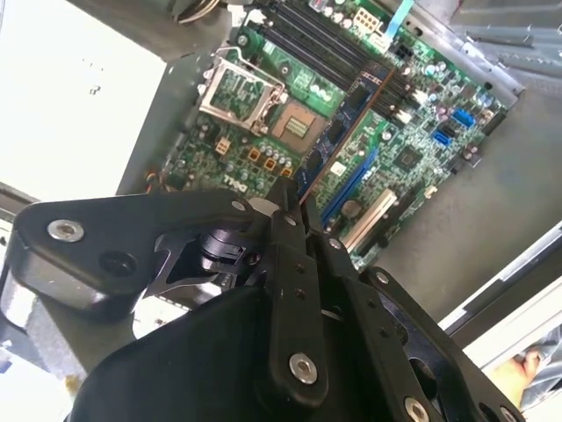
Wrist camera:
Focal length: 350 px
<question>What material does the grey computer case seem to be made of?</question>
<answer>Metal</answer>
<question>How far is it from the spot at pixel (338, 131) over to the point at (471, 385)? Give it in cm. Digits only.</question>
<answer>9.7</answer>
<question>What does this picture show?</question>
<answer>A black robotic gripper holds a memory stick above a green motherboard inside an open grey computer case.</answer>
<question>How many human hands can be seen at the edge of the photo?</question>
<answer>Part of one hand is visible, near the lower right edge.</answer>
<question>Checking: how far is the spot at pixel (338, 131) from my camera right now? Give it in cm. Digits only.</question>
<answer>14.1</answer>
